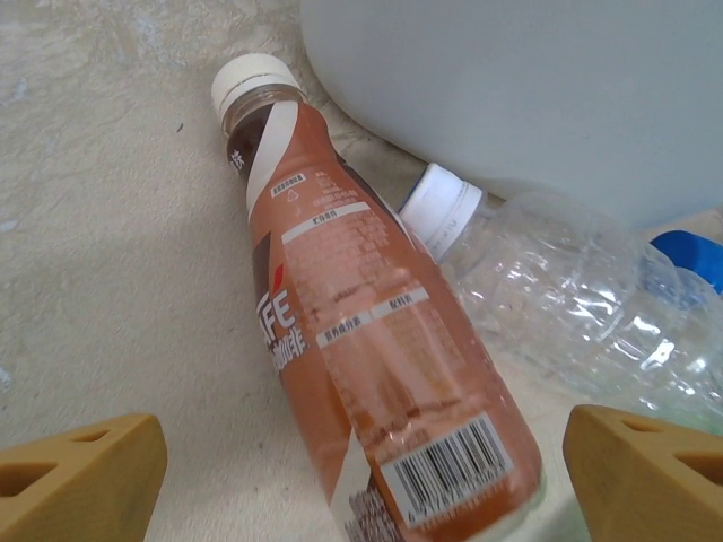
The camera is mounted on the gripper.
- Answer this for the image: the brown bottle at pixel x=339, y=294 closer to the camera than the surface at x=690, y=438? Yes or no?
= No
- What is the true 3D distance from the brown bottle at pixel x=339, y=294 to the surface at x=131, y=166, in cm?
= 10.1
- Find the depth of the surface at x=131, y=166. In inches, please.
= 6.3
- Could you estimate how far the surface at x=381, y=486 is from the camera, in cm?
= 9.9
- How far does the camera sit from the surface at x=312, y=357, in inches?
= 4.4
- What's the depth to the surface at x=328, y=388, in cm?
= 10.9
